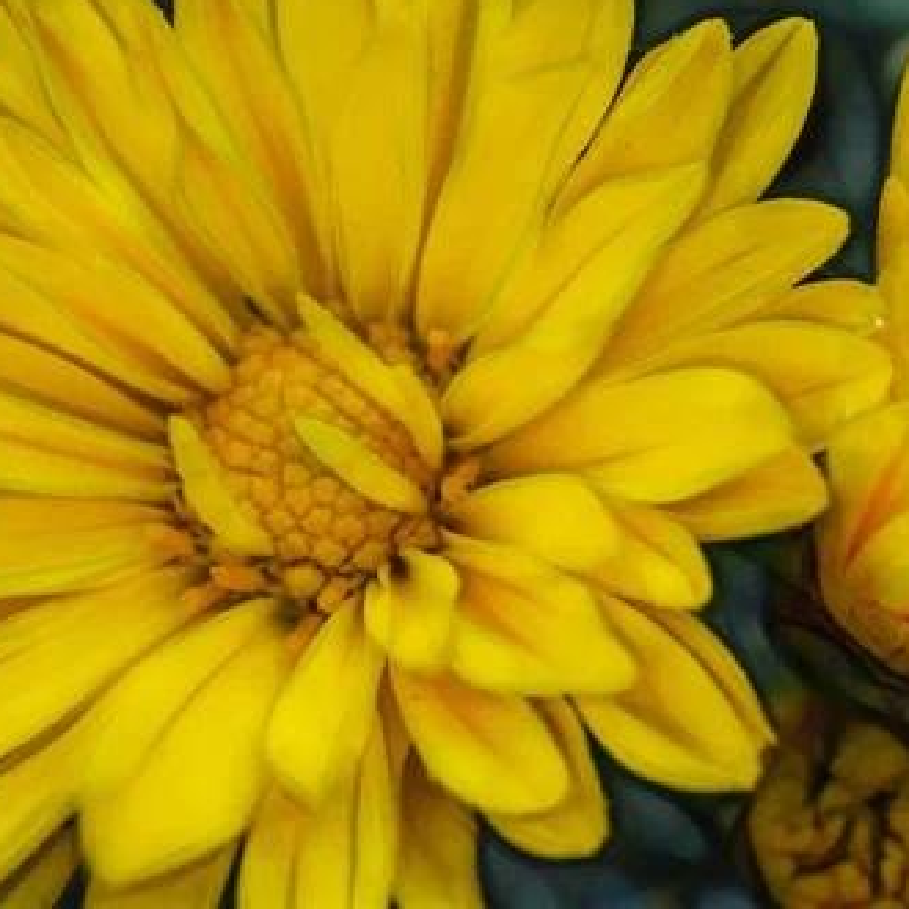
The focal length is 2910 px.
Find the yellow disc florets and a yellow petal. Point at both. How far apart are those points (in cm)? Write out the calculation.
Yellow disc florets: pixel (309, 469), depth ≈ 14.8 cm
Yellow petal: pixel (527, 130), depth ≈ 14.6 cm
Gap in the image plane ≈ 2.0 cm
Depth gap = 14.8 − 14.6 = 0.2 cm
Total distance = √(gap in the image plane² + depth gap²) = √(2.0² + 0.2²) = 2.0 cm
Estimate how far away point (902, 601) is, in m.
0.142
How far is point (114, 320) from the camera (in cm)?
14.9
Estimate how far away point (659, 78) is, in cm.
14.6
